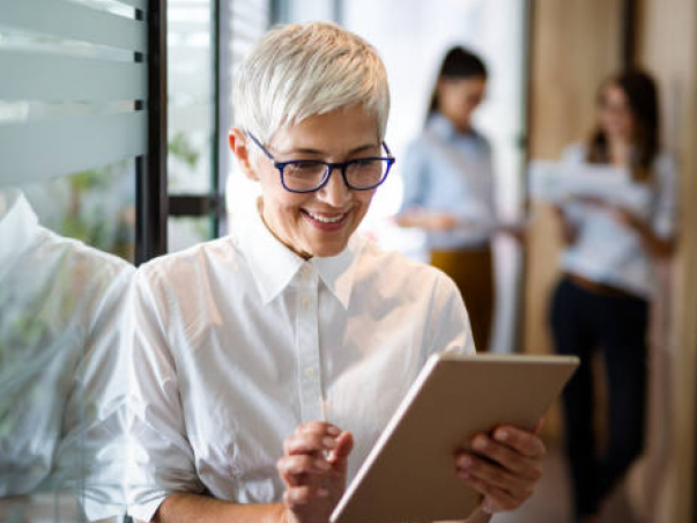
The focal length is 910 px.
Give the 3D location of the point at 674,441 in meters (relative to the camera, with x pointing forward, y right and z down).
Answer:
(3.37, 1.21, 0.67)

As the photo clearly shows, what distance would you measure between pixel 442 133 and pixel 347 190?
2.58 meters

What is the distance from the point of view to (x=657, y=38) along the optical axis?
12.9 ft

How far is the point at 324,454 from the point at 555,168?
2.78 m

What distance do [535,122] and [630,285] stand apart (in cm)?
153

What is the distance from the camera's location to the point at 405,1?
5.66 meters

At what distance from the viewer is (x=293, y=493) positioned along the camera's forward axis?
103 cm

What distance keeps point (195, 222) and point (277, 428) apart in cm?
69

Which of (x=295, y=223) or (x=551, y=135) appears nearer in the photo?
(x=295, y=223)

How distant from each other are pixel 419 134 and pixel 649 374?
4.62 ft

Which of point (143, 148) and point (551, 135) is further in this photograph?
point (551, 135)

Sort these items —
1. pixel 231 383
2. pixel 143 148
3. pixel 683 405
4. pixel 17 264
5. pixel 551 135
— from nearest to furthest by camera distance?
pixel 17 264 < pixel 231 383 < pixel 143 148 < pixel 683 405 < pixel 551 135

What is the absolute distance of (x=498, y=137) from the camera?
501 cm

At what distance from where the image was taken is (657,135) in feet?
11.2

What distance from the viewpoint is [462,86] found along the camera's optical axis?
351cm

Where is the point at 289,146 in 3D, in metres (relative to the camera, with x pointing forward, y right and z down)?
(1.11, -0.07, -0.14)

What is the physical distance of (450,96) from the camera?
11.7 feet

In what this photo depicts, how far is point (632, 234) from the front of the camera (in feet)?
11.0

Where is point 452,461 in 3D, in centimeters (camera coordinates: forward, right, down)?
(105, 12, 23)

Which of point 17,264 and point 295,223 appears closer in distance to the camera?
point 17,264

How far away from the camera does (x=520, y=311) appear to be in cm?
481

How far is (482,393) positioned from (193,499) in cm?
43

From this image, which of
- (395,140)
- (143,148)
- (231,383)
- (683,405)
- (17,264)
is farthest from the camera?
(395,140)
